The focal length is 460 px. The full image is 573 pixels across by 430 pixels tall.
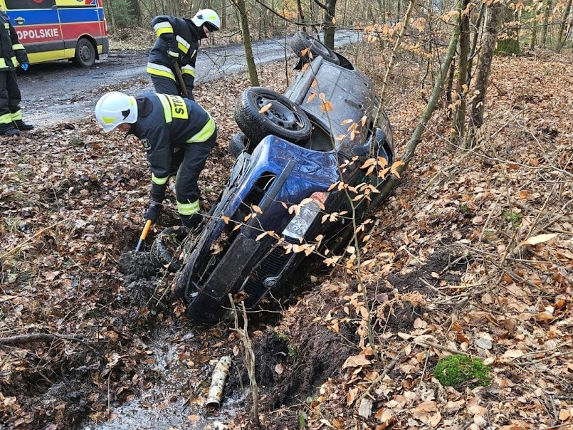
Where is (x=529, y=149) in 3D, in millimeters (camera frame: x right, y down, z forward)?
(3138, -853, 5664)

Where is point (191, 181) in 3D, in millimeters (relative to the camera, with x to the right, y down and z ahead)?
(-1087, -374, 5444)

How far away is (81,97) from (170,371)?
7983 millimetres

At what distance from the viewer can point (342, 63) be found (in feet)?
21.7

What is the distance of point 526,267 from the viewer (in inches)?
138

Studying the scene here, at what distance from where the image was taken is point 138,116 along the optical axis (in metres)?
5.01

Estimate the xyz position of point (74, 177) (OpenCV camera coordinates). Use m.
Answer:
(-2.78, -0.48, 6.39)

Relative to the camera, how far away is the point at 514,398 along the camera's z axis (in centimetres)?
254

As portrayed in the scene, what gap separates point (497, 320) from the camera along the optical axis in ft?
10.2

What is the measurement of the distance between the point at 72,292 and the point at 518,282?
13.8ft

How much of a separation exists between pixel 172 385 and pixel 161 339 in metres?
0.64

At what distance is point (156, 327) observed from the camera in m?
4.89

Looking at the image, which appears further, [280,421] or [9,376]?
[9,376]

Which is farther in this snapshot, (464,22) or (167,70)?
(167,70)

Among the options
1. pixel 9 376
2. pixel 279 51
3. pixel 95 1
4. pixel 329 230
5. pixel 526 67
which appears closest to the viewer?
pixel 9 376

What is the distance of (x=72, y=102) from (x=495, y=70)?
31.0 ft

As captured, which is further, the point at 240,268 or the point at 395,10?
the point at 395,10

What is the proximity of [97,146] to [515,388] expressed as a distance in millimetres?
6740

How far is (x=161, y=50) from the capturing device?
702 centimetres

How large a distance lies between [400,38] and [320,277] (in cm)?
240

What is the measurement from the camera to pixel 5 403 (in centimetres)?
369

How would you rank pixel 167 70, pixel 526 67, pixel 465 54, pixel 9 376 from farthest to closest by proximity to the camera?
pixel 526 67 → pixel 167 70 → pixel 465 54 → pixel 9 376

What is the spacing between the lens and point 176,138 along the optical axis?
5.34 meters
